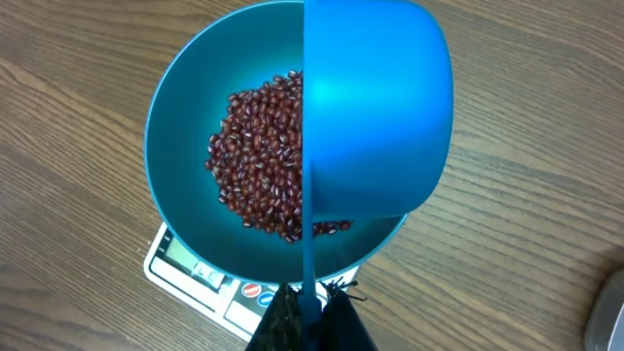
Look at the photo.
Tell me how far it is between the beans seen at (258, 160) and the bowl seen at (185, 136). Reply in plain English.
That's roughly 5.2 cm.
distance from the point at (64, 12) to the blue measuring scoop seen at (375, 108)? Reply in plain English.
That's roughly 40.0 cm.
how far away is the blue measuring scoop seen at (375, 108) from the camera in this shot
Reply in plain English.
9.3 cm, roughly.
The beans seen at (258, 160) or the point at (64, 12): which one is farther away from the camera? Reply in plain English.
The farther one is the point at (64, 12).
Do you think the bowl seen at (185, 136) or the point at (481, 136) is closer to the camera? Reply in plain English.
It looks like the bowl seen at (185, 136) is nearer.
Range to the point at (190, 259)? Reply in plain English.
30.8 cm or so.
